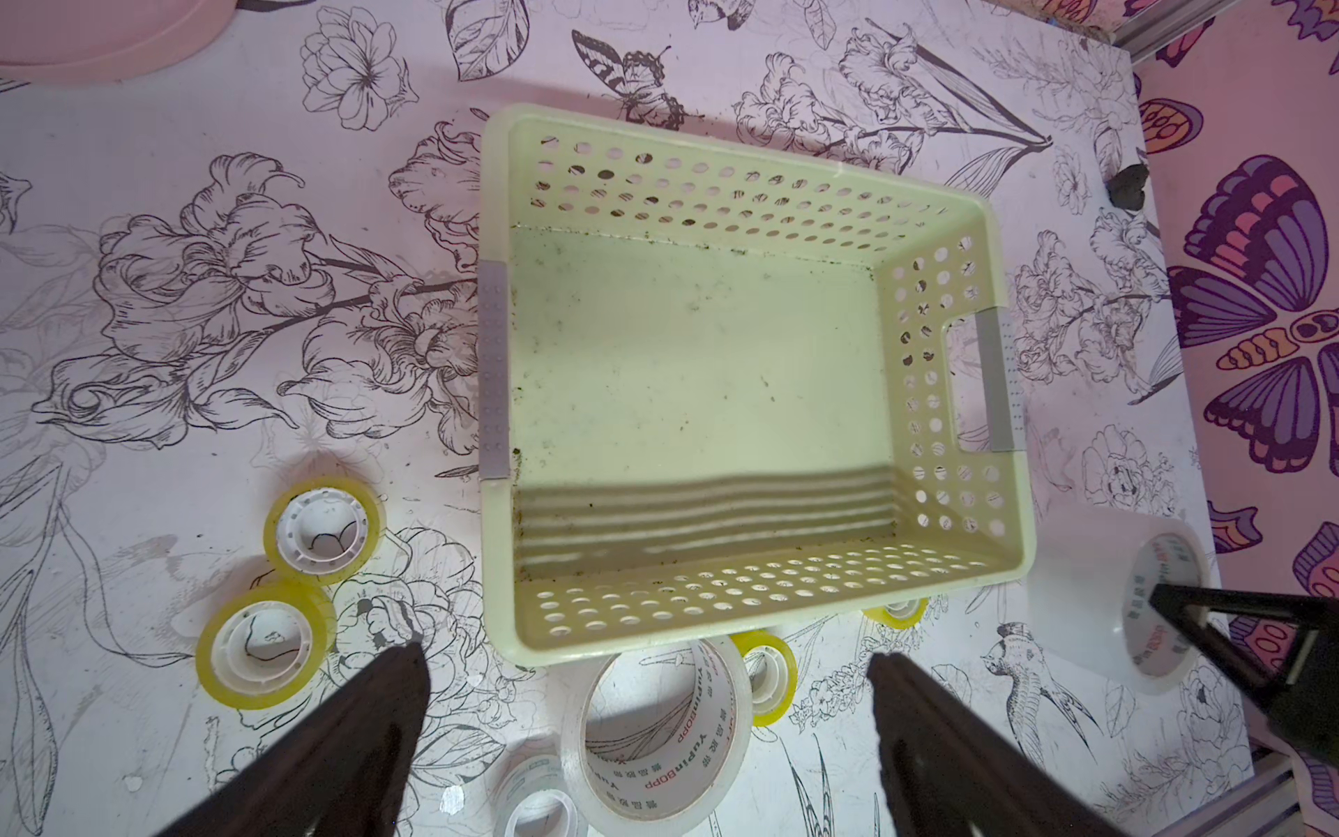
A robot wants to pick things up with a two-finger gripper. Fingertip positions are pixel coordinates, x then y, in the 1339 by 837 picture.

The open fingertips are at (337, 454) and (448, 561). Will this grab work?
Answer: No

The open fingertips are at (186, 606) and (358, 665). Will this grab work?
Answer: Yes

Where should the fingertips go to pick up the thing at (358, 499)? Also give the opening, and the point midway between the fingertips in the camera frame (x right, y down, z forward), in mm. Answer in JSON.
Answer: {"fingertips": [[238, 545], [363, 653]], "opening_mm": 73, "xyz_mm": [-159, 83, 218]}

